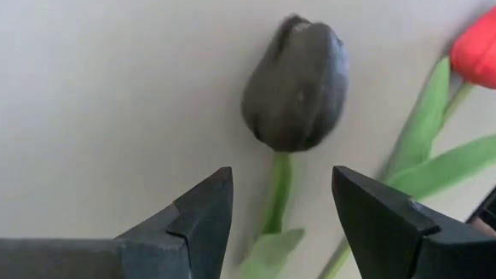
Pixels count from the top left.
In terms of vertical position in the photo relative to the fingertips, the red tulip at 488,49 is further up.
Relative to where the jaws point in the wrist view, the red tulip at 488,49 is 49mm up.
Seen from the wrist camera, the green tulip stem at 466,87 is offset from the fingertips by 95mm right.
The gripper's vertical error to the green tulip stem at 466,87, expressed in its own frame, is 30mm up.
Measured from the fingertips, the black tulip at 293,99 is 42mm away.
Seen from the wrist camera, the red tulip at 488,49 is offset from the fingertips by 91mm right.
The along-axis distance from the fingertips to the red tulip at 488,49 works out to 28mm.
